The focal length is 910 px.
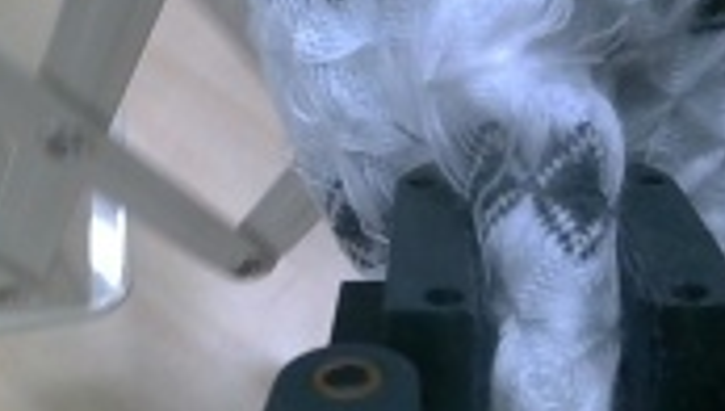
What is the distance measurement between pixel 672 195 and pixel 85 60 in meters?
0.098

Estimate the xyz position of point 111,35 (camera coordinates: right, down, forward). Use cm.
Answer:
(-3.9, -2.7, 14.5)

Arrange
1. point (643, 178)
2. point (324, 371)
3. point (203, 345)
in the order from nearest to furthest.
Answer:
point (324, 371), point (643, 178), point (203, 345)

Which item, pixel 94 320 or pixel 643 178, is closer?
pixel 643 178

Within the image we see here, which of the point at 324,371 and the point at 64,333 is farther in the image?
the point at 64,333

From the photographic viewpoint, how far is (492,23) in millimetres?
83

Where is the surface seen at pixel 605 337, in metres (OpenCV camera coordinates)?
(0.022, 0.012, 0.081)

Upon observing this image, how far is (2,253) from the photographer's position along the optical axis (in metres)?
0.198

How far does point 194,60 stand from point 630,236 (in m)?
0.229

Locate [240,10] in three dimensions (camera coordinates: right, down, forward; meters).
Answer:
(-0.016, -0.027, 0.128)

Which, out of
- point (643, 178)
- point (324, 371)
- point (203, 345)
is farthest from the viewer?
point (203, 345)

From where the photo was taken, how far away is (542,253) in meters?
0.082

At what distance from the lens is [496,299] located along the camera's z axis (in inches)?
3.26

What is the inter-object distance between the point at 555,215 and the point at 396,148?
2.2cm

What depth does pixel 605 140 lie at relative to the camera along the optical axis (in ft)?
0.275

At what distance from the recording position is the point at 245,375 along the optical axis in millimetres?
242

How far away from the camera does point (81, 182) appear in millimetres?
177

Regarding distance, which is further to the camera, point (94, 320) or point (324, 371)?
point (94, 320)

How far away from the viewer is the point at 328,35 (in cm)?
9.6

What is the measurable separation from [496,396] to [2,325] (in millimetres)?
200

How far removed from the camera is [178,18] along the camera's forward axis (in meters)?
0.302

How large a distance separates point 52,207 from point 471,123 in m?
0.121

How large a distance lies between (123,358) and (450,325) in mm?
185
